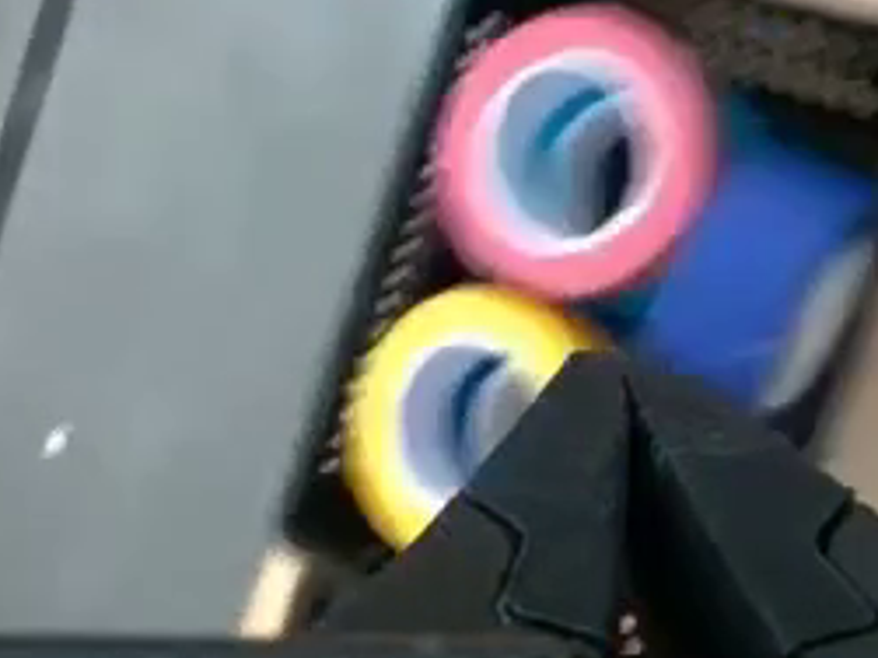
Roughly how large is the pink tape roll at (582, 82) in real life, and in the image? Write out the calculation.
Actual size ≈ 6.2 cm
Opposite edges: (577, 8), (577, 295)
Size in the image = 295 − 8 = 287 px
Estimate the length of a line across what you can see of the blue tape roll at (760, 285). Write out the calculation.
Actual size ≈ 3.4 cm
Opposite edges: (691, 235), (851, 313)
Size in the image = √((851 − 691)² + (313 − 235)²) = 178 px
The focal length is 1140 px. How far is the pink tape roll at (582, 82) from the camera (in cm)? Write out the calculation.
Depth = focal length × actual size / size in the image = 1140 × 6.2 / 287 = 24.6 cm
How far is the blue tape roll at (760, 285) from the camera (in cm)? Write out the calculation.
Depth = focal length × actual size / size in the image = 1140 × 3.4 / 178 = 21.8 cm
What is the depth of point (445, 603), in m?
0.06
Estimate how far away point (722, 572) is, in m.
0.07
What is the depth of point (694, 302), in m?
0.21
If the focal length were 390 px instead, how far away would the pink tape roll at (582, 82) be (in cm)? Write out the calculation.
Depth = focal length × actual size / size in the image = 390 × 6.2 / 287 = 8.4 cm
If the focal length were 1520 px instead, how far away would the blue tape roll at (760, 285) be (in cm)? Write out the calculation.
Depth = focal length × actual size / size in the image = 1520 × 3.4 / 178 = 29.0 cm
